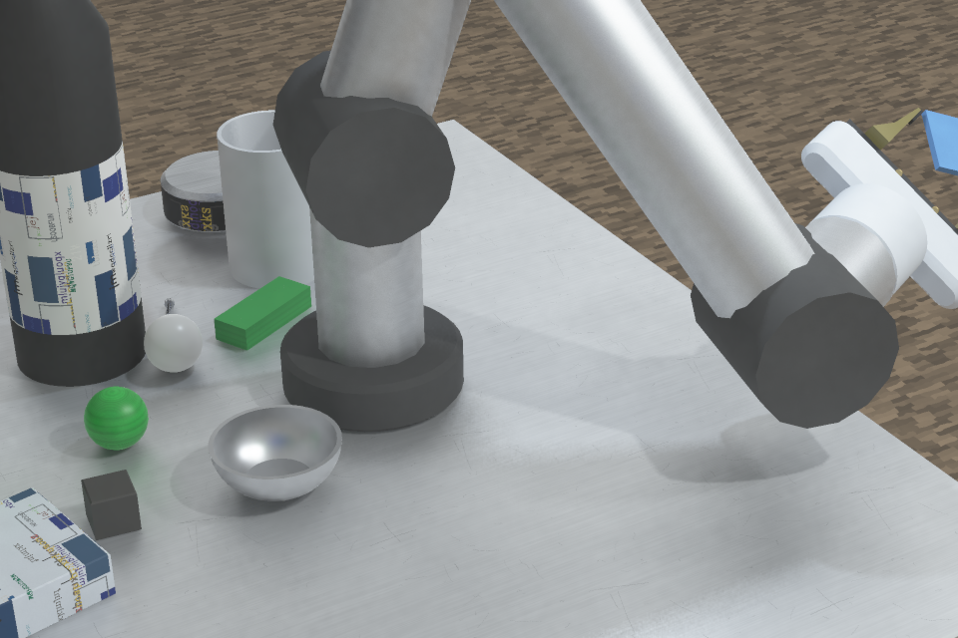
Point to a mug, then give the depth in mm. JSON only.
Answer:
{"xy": [262, 204], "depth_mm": 1313}

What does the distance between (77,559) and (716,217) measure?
1.344 feet

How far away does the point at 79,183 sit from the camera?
3.834 feet

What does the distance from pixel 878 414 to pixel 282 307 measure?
1.291 metres

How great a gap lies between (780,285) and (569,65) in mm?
177

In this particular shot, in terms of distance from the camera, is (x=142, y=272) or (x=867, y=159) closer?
(x=867, y=159)

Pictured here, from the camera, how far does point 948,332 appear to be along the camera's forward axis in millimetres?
2577

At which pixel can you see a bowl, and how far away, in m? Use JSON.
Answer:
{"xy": [275, 451], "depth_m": 1.156}

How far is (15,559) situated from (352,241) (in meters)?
0.270

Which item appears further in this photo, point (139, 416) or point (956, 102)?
point (956, 102)

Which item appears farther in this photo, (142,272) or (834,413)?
(142,272)

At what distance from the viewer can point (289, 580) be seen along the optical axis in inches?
41.54

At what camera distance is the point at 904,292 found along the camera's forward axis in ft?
8.777

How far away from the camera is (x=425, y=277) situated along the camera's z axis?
4.461 ft

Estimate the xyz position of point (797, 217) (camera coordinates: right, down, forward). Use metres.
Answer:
(0.494, -0.157, 2.882)

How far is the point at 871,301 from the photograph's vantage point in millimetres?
1071

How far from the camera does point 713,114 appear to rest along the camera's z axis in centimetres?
108.5

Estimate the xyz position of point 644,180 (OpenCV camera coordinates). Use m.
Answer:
(0.096, -0.080, 1.083)

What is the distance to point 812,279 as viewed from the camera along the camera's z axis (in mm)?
1077
